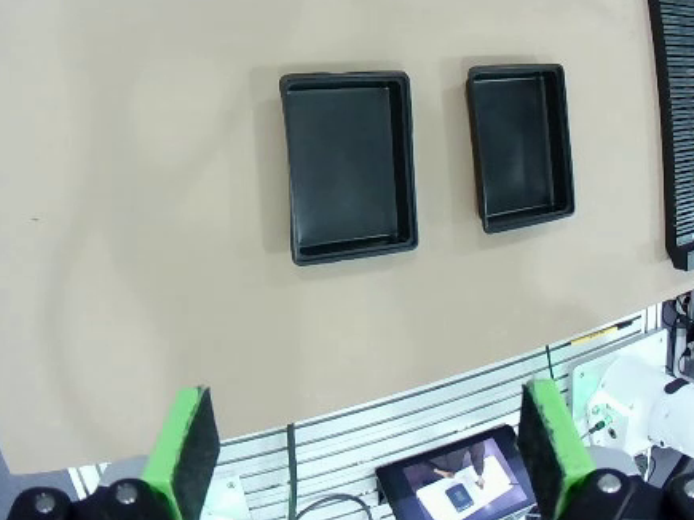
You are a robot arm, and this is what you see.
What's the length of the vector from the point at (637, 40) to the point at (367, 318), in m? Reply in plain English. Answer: distance from the point at (637, 40) to the point at (367, 318) is roughly 0.542 meters
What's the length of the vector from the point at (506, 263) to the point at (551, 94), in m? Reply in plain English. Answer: distance from the point at (506, 263) to the point at (551, 94) is roughly 0.218 meters
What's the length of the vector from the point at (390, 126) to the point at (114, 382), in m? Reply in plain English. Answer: distance from the point at (390, 126) to the point at (114, 382) is roughly 0.404 meters
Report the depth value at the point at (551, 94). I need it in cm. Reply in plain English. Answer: Measured from the camera, the point at (551, 94) is 65.6 centimeters away.
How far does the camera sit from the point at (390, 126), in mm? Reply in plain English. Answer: The depth of the point at (390, 126) is 608 millimeters.
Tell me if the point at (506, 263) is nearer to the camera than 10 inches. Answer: Nope
